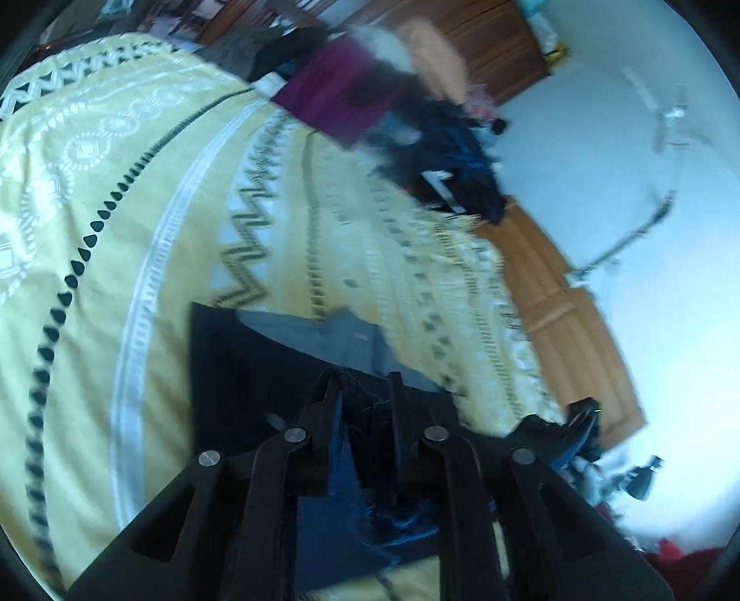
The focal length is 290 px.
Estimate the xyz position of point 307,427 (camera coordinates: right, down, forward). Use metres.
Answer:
(-0.019, 0.037, 0.082)

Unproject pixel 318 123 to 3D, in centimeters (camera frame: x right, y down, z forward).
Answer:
(-22.7, -85.2, 109.2)

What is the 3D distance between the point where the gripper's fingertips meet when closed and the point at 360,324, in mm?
350

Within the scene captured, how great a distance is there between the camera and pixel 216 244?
1.055ft

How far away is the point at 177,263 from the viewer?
0.856ft

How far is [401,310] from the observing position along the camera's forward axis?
644 mm

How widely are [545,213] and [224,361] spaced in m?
1.674

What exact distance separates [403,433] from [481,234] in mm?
1654

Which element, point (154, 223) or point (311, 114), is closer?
point (154, 223)

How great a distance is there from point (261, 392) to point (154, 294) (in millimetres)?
149

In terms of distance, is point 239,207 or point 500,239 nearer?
point 239,207

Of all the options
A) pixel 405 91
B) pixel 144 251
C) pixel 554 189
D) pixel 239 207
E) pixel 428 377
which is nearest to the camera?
pixel 144 251

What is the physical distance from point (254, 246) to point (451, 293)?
729mm

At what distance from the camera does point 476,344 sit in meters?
0.882

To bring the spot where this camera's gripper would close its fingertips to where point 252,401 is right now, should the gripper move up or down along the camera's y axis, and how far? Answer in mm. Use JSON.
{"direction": "down", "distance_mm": 57}

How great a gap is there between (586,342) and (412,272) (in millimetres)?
922

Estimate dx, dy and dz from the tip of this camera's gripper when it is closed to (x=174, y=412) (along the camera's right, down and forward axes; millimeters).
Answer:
(-162, 52, 56)

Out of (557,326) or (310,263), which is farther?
(557,326)

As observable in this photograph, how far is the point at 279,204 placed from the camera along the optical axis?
0.480 m

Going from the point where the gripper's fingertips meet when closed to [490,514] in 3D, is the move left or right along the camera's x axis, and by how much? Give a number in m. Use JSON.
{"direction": "right", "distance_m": 0.027}

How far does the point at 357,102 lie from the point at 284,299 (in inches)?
47.69

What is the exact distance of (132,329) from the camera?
0.618 ft

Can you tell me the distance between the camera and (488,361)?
0.867 meters

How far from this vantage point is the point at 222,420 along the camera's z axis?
0.716ft

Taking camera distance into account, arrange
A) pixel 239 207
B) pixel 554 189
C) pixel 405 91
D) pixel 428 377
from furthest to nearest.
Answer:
pixel 554 189 → pixel 405 91 → pixel 428 377 → pixel 239 207

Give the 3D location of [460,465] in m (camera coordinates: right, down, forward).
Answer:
(0.024, 0.041, 0.063)

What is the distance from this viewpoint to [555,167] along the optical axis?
4.300ft
